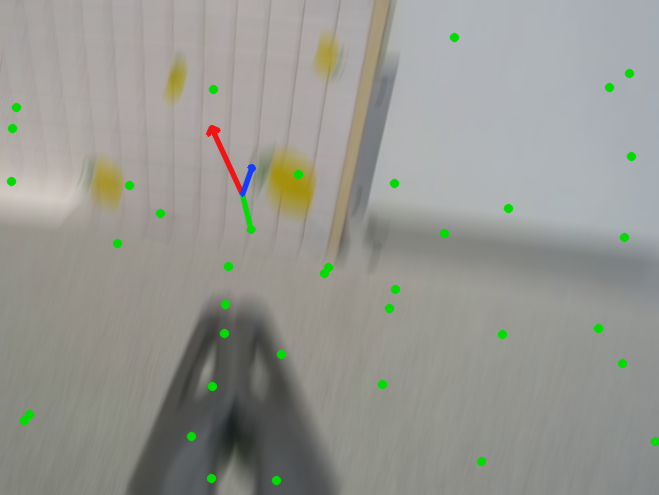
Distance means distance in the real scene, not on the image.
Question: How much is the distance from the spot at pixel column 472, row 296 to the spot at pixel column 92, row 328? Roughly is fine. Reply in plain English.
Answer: The straight-line distance between the spot at pixel column 472, row 296 and the spot at pixel column 92, row 328 is 28 cm.

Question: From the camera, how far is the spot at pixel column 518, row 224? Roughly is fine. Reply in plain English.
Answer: Along the camera's viewing axis, the spot at pixel column 518, row 224 is 117 cm out.

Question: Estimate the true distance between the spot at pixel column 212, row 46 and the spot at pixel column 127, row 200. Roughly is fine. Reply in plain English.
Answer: The straight-line distance between the spot at pixel column 212, row 46 and the spot at pixel column 127, row 200 is 32 cm.

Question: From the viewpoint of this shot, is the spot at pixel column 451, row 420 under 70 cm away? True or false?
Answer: true

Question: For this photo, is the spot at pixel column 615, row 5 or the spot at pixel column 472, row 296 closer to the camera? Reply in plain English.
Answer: In the depth comparison of the spot at pixel column 615, row 5 and the spot at pixel column 472, row 296, the closer one is the spot at pixel column 472, row 296.

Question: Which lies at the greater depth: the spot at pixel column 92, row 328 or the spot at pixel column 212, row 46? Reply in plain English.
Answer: Between the spot at pixel column 92, row 328 and the spot at pixel column 212, row 46, the one lying at greater depth is the spot at pixel column 212, row 46.

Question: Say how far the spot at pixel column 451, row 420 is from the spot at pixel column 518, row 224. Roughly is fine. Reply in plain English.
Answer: The spot at pixel column 451, row 420 and the spot at pixel column 518, row 224 are 93 cm apart.

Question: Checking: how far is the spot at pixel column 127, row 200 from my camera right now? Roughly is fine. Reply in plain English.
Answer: The image puts the spot at pixel column 127, row 200 at a depth of 94 cm.

